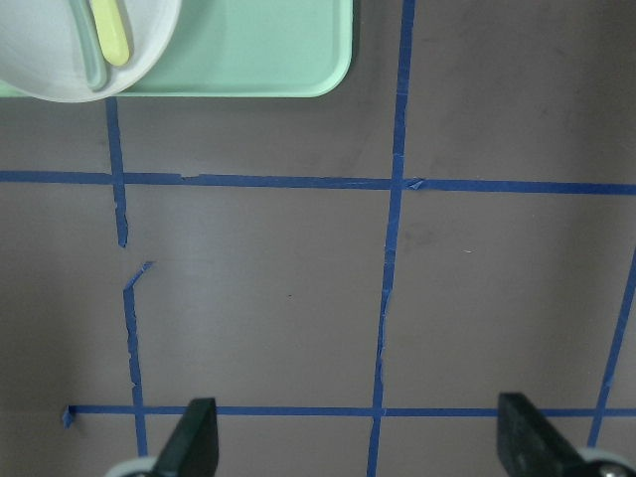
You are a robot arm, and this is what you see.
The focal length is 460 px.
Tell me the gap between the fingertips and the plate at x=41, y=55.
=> 0.376 meters
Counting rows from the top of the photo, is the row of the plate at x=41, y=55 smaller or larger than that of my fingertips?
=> smaller
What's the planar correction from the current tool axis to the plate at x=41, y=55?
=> 0.238 meters to the left; 0.184 meters up
